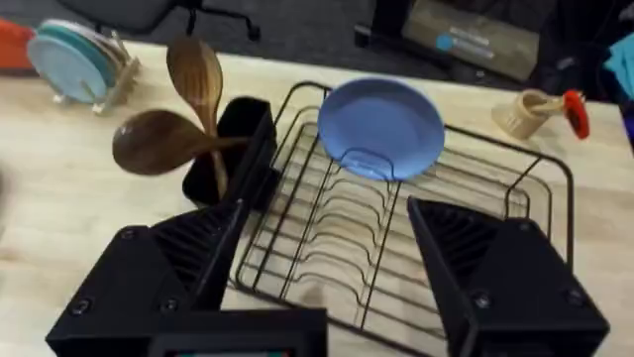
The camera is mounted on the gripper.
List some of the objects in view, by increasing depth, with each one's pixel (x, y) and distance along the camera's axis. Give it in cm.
1. wooden spoon: [151, 142]; 32.6 cm
2. wooden spoon: [194, 69]; 40.8 cm
3. black utensil holder: [250, 178]; 46.5 cm
4. red utensil: [575, 111]; 51.0 cm
5. black wire dish rack: [336, 239]; 52.3 cm
6. blue plate: [374, 128]; 52.3 cm
7. light blue plate: [63, 65]; 54.3 cm
8. wooden mug: [531, 108]; 58.2 cm

